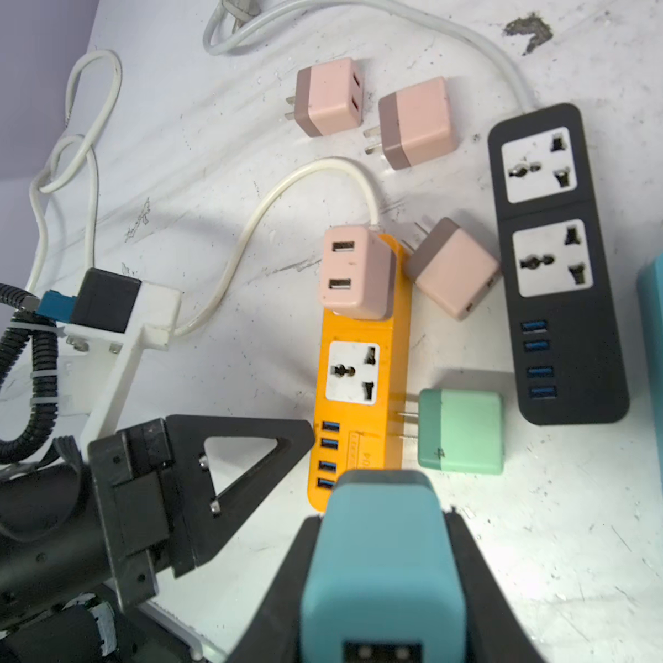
Which direction should the teal plug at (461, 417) be nudged, right or left, to bring it sideways toward the orange socket strip in the picture?
(A) right (B) left
Answer: (B) left
Which side of the orange socket strip, left or right in the camera view, faces away from the teal plug?
(A) right (B) left
Answer: (B) left
